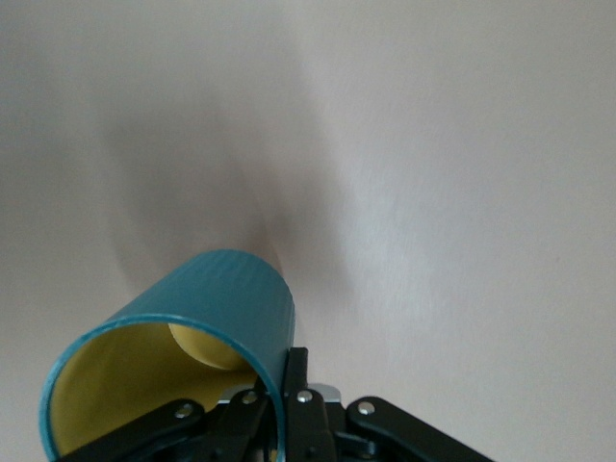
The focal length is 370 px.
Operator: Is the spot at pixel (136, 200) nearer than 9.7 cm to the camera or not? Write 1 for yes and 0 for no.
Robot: 0
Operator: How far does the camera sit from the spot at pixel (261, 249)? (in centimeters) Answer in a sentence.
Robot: It's about 23.0 cm away.
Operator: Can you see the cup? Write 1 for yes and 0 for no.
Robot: 1
